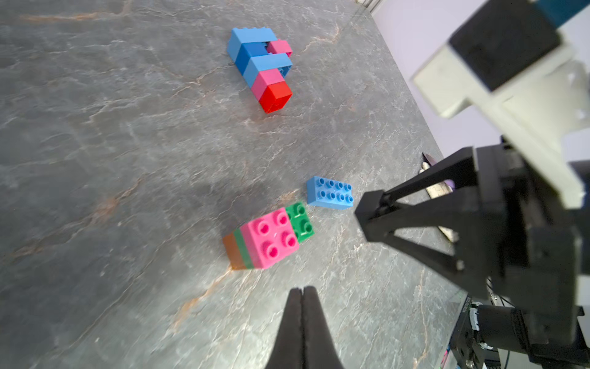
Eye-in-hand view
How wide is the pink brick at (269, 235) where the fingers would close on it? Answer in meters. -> 0.035 m, roughly.
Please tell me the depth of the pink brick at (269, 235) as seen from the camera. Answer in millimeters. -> Roughly 148 mm from the viewpoint.
